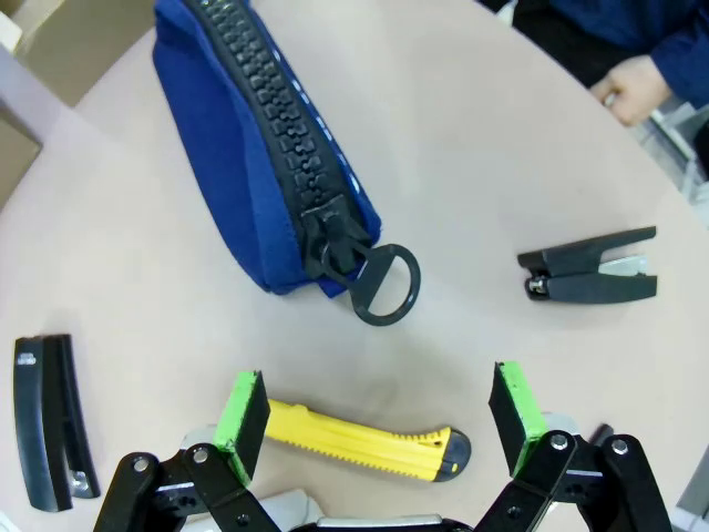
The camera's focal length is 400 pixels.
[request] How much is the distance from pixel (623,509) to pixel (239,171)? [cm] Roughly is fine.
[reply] 20
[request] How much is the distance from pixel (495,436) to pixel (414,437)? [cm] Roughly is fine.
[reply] 6
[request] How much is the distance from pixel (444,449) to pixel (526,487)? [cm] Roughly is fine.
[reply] 16
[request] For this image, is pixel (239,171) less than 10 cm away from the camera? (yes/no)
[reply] no
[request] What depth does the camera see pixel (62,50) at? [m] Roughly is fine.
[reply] 0.19
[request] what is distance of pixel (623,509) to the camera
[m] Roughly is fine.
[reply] 0.07
